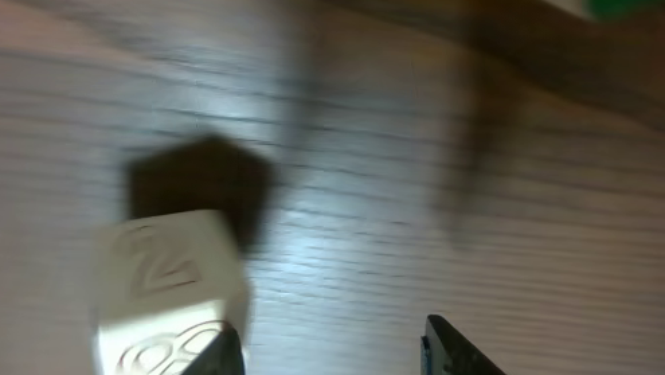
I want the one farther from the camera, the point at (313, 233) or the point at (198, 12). point at (313, 233)
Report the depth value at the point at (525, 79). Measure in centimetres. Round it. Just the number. 9
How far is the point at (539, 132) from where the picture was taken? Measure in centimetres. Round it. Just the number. 10
